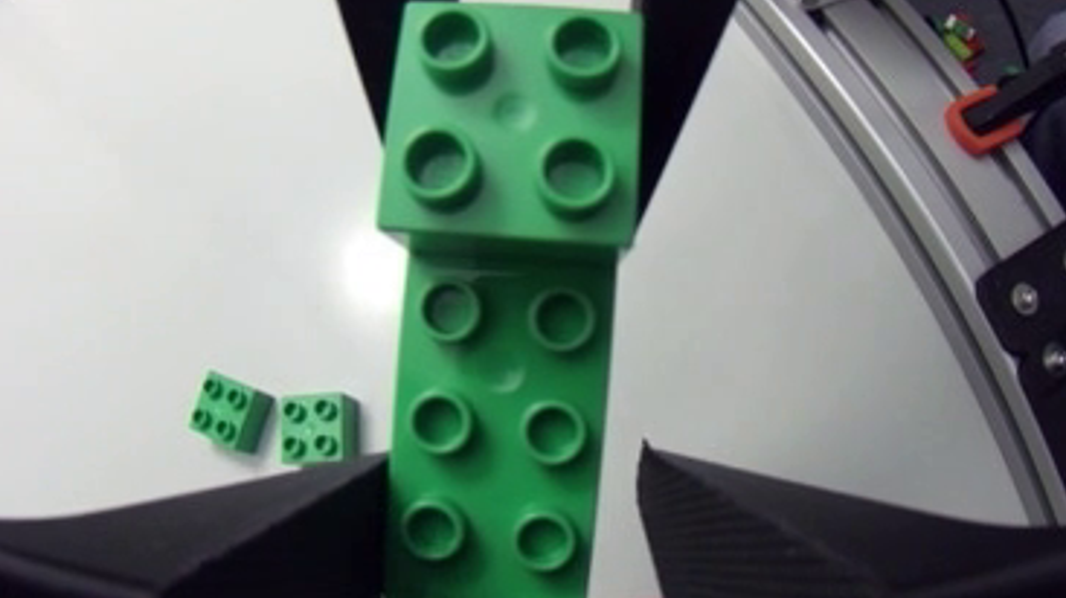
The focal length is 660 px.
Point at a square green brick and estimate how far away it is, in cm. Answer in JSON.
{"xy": [512, 105], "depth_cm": 8.2}
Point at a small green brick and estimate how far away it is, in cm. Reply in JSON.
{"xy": [236, 407], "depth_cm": 28.9}
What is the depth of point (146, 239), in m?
0.359
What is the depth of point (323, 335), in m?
0.316
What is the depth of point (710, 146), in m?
0.315
